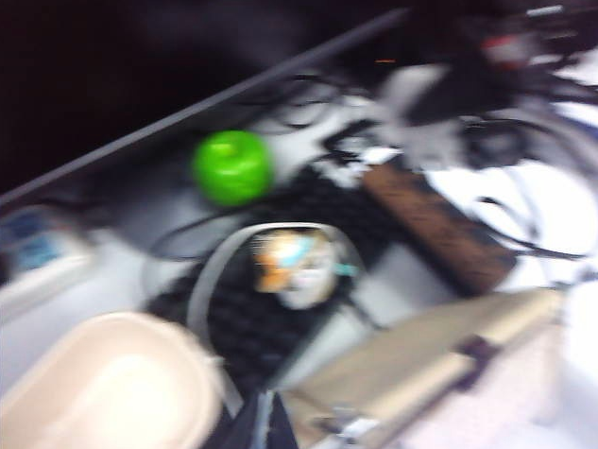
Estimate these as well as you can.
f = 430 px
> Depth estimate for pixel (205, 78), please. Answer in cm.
From the viewpoint of this photo, pixel (205, 78) is 37.4cm away.
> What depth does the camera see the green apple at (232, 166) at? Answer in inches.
The green apple at (232, 166) sits 17.1in from the camera.
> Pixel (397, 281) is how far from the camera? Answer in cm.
Relative to the camera, pixel (397, 281) sits at a depth of 45.7cm.
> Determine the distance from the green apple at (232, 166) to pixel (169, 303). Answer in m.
The vector from the green apple at (232, 166) to pixel (169, 303) has a length of 0.147m.
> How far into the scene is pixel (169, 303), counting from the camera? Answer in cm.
In this image, the depth of pixel (169, 303) is roughly 37.6cm.
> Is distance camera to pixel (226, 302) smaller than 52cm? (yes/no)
yes
